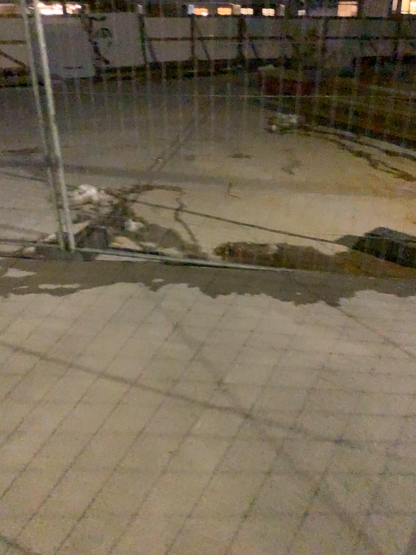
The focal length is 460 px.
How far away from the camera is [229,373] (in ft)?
7.39

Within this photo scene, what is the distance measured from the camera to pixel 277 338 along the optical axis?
2.51 m

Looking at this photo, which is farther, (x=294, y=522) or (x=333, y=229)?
(x=333, y=229)

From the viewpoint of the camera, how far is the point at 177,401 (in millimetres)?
2084

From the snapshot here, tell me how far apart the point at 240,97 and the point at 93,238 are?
6.10 ft

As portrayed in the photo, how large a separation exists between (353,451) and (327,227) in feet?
9.65

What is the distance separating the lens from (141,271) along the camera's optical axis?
341cm

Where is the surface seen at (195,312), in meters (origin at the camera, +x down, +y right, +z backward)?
(0.25, -0.07, -2.79)

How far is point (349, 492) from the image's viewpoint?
161 cm

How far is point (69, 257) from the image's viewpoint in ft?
12.2

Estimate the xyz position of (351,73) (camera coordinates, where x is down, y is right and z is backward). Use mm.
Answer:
(-1153, 840, -2688)

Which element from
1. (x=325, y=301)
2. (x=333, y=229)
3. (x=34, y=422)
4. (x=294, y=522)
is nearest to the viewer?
(x=294, y=522)

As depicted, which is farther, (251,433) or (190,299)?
(190,299)

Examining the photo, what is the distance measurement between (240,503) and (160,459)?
1.19 feet

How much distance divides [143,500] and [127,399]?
562mm

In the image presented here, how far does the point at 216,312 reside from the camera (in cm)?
278

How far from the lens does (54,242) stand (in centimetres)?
405

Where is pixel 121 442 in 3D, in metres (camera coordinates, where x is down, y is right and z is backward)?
(0.69, -0.35, -1.87)

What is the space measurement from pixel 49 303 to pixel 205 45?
1.90 meters

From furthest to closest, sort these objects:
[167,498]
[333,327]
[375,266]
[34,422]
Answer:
[375,266]
[333,327]
[34,422]
[167,498]

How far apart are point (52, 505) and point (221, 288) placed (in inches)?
68.2

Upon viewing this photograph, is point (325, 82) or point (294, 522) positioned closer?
point (294, 522)

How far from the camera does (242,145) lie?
3.09 m
